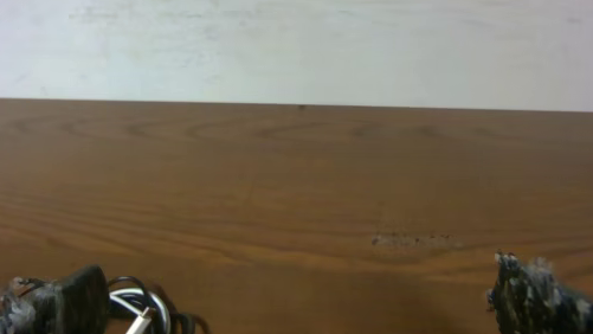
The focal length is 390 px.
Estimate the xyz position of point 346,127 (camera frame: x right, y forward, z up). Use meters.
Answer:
(0.069, 0.532, 0.055)

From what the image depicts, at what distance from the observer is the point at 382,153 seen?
0.474m

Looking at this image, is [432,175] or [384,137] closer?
[432,175]

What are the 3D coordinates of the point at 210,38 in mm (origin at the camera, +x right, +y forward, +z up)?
(-125, 555, 187)

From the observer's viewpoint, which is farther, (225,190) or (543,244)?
(225,190)

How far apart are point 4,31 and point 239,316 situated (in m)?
0.621

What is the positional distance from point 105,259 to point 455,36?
492 millimetres

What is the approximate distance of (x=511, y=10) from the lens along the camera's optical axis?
1.612 feet

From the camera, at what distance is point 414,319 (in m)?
0.279

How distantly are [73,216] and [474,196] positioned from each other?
413mm

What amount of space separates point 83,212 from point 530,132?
1.809 ft

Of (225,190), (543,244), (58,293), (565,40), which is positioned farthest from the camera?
(565,40)

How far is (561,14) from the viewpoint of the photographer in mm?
488

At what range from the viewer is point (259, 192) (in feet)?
1.365

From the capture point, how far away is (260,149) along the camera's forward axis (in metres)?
0.491

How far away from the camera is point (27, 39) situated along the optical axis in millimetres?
600

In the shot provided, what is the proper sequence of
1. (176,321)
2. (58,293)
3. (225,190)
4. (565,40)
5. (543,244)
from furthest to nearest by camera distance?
(565,40) > (225,190) > (543,244) > (176,321) > (58,293)

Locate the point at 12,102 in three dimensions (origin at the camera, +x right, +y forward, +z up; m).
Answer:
(-0.493, 0.655, 0.112)

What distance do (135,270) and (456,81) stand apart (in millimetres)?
472

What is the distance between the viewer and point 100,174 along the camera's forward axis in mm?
455

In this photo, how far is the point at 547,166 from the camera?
1.446ft

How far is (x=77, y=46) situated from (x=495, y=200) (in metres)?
0.623

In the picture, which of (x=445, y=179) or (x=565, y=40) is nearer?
(x=445, y=179)
